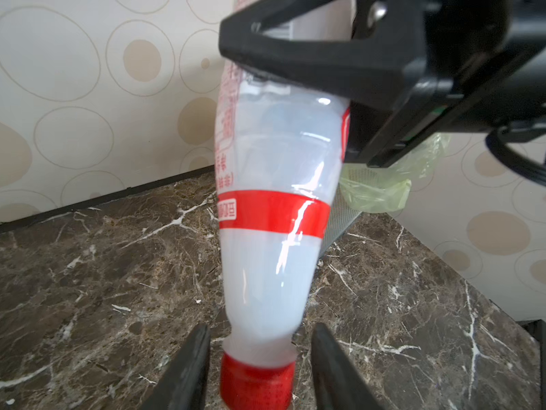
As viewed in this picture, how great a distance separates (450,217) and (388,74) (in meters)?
0.692

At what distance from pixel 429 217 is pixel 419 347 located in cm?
36.0

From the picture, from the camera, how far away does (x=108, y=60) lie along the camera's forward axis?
318mm

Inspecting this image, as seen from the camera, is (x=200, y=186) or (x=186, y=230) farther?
(x=200, y=186)

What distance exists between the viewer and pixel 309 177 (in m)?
0.084

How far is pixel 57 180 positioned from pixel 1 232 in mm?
100

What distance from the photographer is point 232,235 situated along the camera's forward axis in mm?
83

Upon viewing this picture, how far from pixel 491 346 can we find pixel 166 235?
64.7 cm

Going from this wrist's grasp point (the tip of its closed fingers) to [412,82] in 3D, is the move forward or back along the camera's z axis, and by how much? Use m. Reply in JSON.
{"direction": "back", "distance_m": 0.017}

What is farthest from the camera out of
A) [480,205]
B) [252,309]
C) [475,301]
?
[480,205]

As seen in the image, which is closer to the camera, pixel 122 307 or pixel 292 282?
pixel 292 282

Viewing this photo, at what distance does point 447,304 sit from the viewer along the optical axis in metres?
0.503

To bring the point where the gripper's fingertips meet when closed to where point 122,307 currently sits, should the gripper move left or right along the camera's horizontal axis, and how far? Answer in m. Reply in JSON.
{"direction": "left", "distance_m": 0.203}

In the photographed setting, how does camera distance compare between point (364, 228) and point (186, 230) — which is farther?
point (364, 228)

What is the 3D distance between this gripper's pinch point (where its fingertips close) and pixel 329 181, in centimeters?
6.6

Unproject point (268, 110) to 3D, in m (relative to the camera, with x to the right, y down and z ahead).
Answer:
(-0.002, -0.033, 0.086)

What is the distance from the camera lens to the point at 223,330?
1.078 feet

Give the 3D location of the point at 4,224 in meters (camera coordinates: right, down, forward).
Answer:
(-0.425, 0.029, 0.334)

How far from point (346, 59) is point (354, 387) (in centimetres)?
9.4

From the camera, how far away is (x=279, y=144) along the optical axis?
0.083 m

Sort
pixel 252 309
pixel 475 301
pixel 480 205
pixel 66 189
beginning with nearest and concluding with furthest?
pixel 252 309 → pixel 66 189 → pixel 475 301 → pixel 480 205

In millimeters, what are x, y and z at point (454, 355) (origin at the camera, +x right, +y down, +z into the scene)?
(320, 251, 427)

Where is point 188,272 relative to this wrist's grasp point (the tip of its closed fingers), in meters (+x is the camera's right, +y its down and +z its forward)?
(-0.133, 0.052, 0.273)

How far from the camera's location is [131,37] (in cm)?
32.0

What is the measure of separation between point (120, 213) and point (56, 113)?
0.544ft

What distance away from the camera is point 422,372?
0.387m

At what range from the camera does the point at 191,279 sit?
1.184 feet
